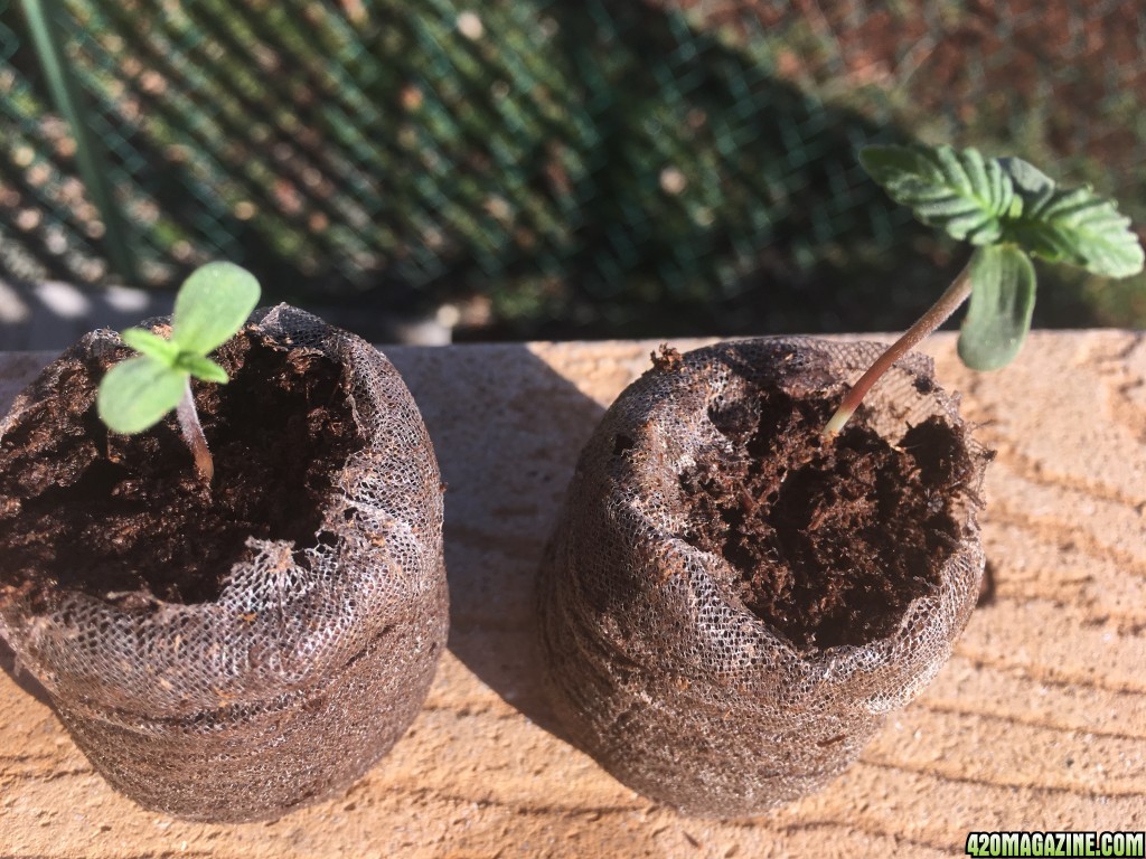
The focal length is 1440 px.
How far from the camera would you say the white mesh fabric at (x=689, y=616) is?
A) 0.13 metres
B) 0.23 metres
A)
how about the spot at pixel (x=387, y=412), is it farther than 0.2 metres from the camera
A) No
B) Yes
A)
Need depth of the small green seedling at (x=180, y=359) from the camera.
A) 0.12 metres
B) 0.20 metres
C) 0.07 metres
A)
Would you say the spot at pixel (x=1132, y=469) is behind the spot at pixel (x=946, y=415), depth-wise, from the camera's view?
A) No
B) Yes
B)
What's the distance from my viewpoint to the spot at pixel (x=1083, y=650)?
A) 0.11 metres
B) 0.17 metres
C) 0.26 metres
D) 0.40 metres
B)
Distance, the small green seedling at (x=180, y=359) to the white mesh fabric at (x=689, y=616)?
A) 0.02 metres
B) 0.05 metres
B)
